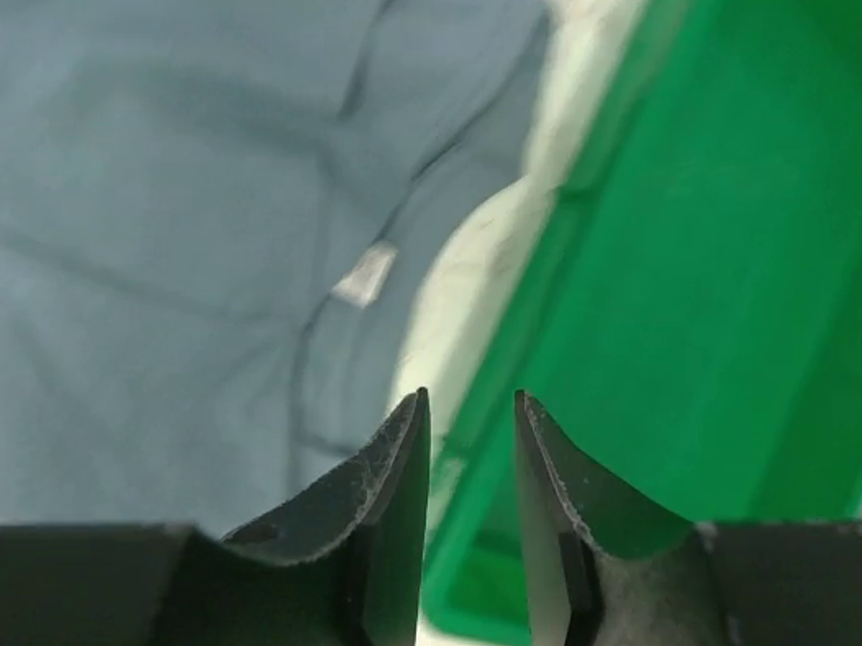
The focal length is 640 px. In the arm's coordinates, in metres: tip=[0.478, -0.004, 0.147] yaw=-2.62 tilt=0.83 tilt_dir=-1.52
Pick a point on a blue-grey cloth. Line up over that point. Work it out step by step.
Blue-grey cloth: pixel (207, 110)
Spot straight below the gripper: (329, 329)
Error right in the image ≈ -0.042 m
Error up in the image ≈ 0.087 m
Image right, in the arm's axes = (cos(yaw), sin(yaw)) = (cos(-2.62), sin(-2.62)) = (-0.867, -0.498)
Image up, in the arm's axes = (-sin(yaw), cos(yaw)) = (0.498, -0.867)
Move = error right · image right + error up · image up = -0.042 · (-0.867, -0.498) + 0.087 · (0.498, -0.867) = (0.080, -0.055) m
Goal = tip + move = (0.478, -0.004) + (0.080, -0.055) = (0.558, -0.059) m
Length of the move = √(0.080² + (-0.055)²) = 0.097 m
Already lined up (within 0.02 m)? 0.097 ≥ 0.02, so no
